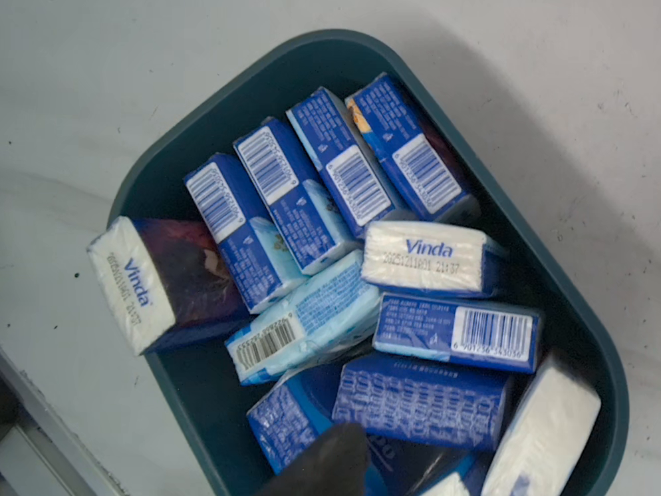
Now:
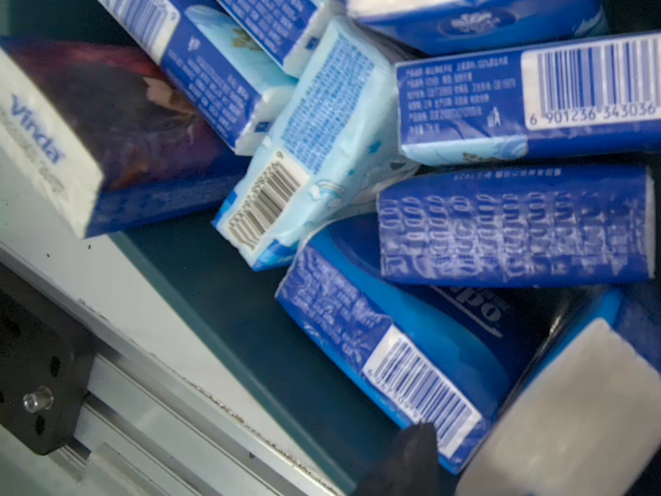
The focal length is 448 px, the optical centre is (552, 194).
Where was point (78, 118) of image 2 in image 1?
[169, 283]
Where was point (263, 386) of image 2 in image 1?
[224, 481]
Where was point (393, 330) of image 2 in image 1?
hidden
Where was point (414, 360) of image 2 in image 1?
hidden
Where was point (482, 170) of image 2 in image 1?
[411, 362]
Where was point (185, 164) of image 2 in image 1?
[216, 315]
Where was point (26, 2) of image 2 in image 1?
[142, 185]
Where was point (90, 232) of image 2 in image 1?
[145, 353]
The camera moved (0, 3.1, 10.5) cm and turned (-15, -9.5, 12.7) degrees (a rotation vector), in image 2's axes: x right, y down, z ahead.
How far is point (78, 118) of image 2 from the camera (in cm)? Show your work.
In image 1: (169, 283)
Lens distortion: small
Without the rotation = (169, 283) rotated by (15, 9.5, -12.7) degrees = (305, 225)
Shift in x = 305 - 78 = 227 px
Pixels from centre = 305 - 552 = -247 px
Depth = (focal length * move right - pixels from centre * move ahead) / shift = (448 * 0 - (-247) * 10.5) / 227 = (0 - (-2593.5)) / 227 = 2593.5 / 227 = 11.4 cm
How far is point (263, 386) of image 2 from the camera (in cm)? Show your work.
In image 1: (224, 481)
Lens distortion: small, but non-square pixels can throw off triangulation
Depth ≈ 12.3 cm
